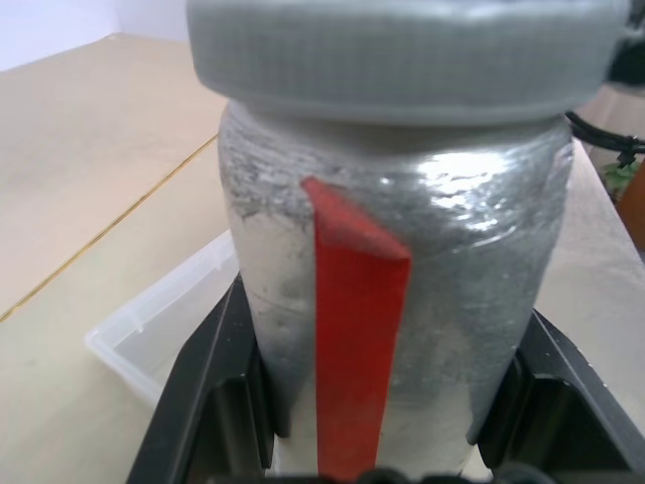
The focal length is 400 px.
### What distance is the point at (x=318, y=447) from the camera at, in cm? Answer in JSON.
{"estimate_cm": 6.7}

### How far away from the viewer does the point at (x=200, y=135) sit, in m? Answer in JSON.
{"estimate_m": 0.387}

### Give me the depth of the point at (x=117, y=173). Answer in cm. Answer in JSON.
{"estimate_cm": 33.2}

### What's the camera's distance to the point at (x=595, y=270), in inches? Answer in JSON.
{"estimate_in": 9.4}

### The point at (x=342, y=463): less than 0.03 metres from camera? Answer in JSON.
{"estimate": false}

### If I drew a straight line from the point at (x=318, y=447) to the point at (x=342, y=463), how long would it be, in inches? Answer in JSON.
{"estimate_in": 0.2}

